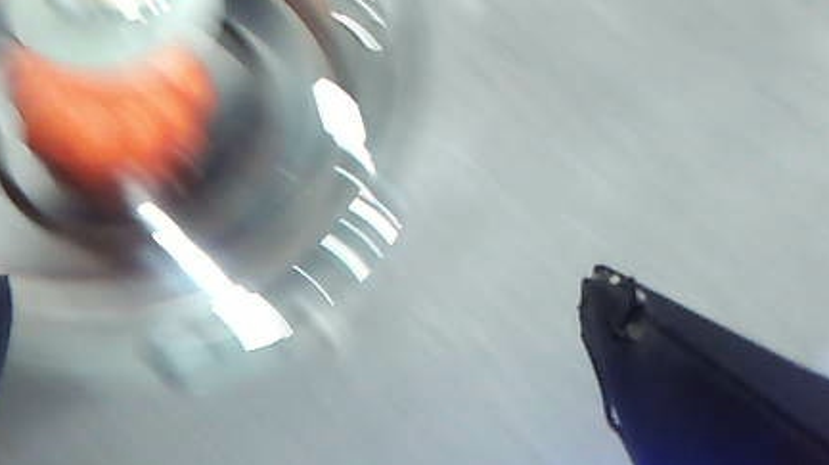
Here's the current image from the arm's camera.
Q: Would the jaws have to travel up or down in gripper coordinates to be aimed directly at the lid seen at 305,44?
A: down
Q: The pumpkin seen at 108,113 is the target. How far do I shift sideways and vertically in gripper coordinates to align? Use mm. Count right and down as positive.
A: -73, 41
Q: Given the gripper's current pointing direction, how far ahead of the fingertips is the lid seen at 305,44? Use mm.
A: 299
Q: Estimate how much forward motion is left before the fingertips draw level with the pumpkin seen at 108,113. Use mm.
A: 198
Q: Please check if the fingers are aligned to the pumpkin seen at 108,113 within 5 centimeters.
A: no
